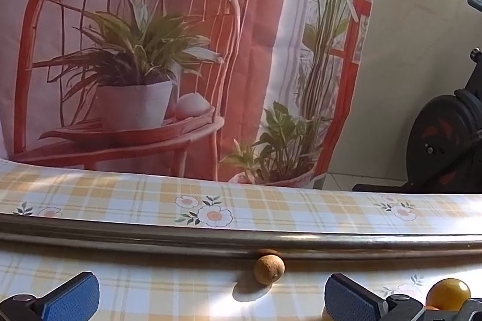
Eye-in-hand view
How wide must the gripper open to fit around the small brown round fruit at 270,268?
About 2.7 cm.
Distance of the small brown round fruit at 270,268 from the lens?
About 30.5 cm.
